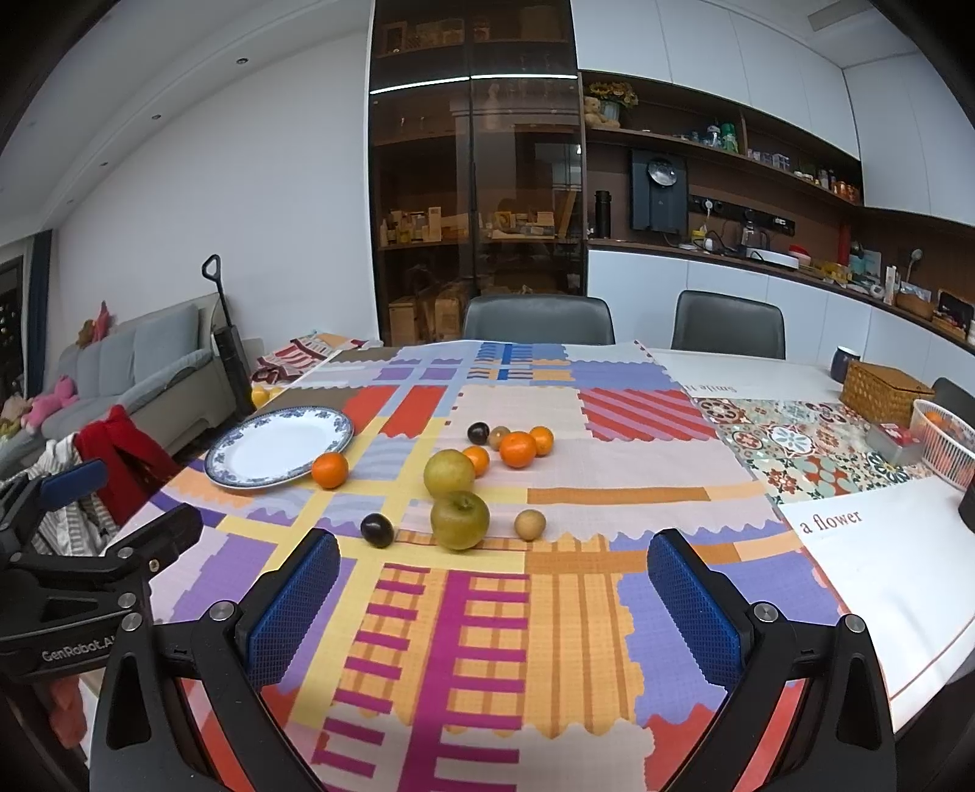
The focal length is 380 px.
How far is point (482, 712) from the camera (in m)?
0.173
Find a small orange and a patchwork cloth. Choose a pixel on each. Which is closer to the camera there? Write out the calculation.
Small orange: pixel (516, 449), depth ≈ 39.1 cm
Patchwork cloth: pixel (506, 664), depth ≈ 20.5 cm
Depths: 20.5 < 39.1
Closer to the camera: patchwork cloth
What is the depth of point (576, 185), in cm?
120.4
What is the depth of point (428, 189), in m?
1.308
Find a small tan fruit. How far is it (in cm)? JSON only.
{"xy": [529, 523], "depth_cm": 30.2}
